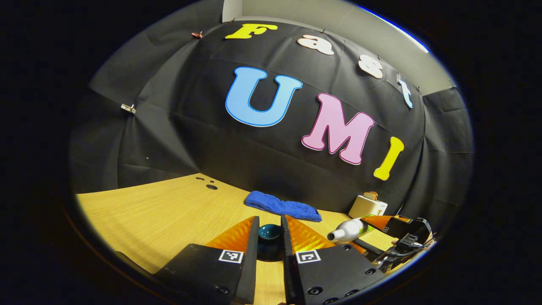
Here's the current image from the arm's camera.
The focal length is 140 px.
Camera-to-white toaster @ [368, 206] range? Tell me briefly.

Estimated at 0.59 m.

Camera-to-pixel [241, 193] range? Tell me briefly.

Estimated at 0.66 m.

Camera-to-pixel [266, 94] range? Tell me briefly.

Estimated at 0.62 m.

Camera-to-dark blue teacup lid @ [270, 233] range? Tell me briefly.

Estimated at 0.12 m.

